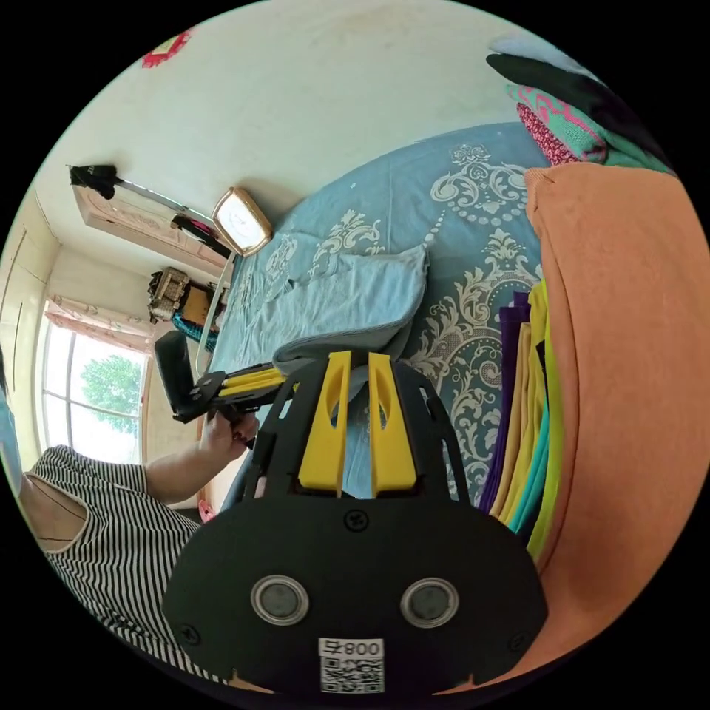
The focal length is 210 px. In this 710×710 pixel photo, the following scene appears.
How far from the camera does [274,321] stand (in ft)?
2.31

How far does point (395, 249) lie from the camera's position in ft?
1.48

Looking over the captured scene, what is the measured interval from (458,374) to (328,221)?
2.314ft

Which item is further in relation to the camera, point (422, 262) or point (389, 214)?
point (389, 214)

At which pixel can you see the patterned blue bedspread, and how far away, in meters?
(458, 222), 0.354 meters

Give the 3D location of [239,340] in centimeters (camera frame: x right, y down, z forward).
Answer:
(-59.5, -10.5, 94.2)

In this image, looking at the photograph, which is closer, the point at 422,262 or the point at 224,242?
the point at 422,262

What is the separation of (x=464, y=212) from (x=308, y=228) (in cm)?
63.1

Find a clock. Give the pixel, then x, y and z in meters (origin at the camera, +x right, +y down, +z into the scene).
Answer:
[240,222], at (-0.716, -0.850, 0.983)

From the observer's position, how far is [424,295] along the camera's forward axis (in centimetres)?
37.5

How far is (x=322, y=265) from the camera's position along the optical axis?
2.048 ft

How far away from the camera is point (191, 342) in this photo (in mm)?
2693

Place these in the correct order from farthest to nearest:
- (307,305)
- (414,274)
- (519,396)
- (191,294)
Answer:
(191,294), (307,305), (414,274), (519,396)

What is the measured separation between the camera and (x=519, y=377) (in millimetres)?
229

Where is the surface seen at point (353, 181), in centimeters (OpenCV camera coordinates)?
(-1.4, -69.9, 63.0)

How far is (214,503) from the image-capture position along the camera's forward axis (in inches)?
101.23

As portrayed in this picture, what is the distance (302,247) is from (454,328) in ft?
2.27

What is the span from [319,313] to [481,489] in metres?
0.53

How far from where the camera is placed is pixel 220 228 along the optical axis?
3.460 feet
